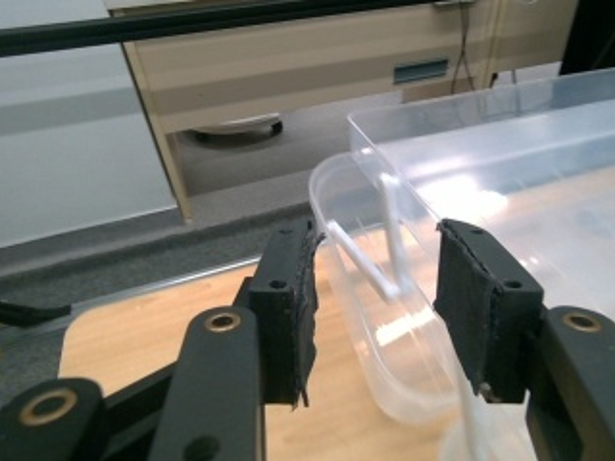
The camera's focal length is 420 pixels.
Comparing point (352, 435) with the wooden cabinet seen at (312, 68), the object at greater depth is the wooden cabinet seen at (312, 68).
